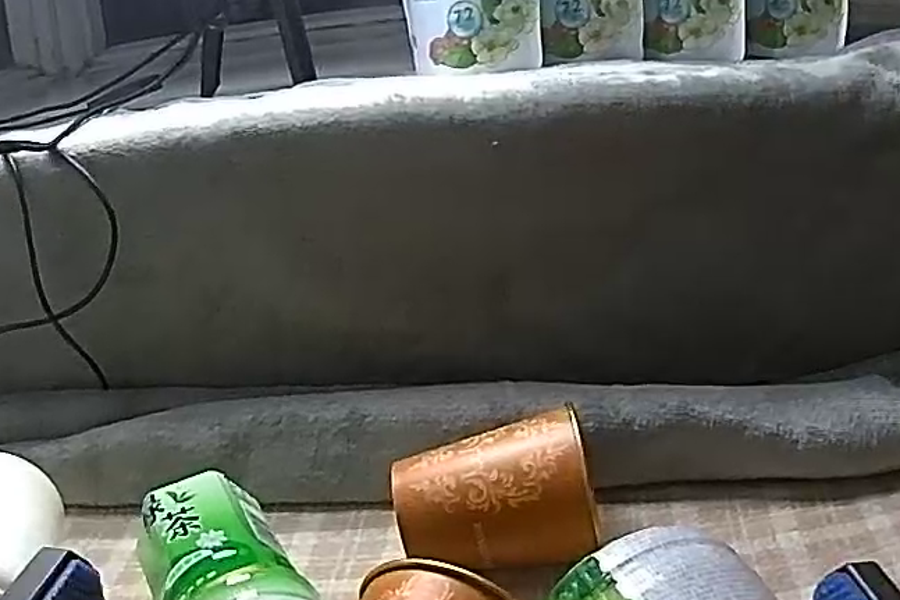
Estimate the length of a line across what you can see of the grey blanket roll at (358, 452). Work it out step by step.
Actual size: about 6.1 cm
Opposite edges: (355, 388), (362, 505)
Apparent size = sqrt((362 - 355)^2 + (505 - 388)^2) = 117 px
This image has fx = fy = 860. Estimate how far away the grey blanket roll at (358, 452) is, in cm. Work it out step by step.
Depth = focal length * actual size / apparent size = 860 * 6.1 / 117 = 44.8 cm
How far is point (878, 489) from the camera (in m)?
0.391
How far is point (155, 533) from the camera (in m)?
0.343
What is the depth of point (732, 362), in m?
0.452
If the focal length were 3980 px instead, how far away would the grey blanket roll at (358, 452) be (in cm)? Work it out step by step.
Depth = focal length * actual size / apparent size = 3980 * 6.1 / 117 = 207.5 cm
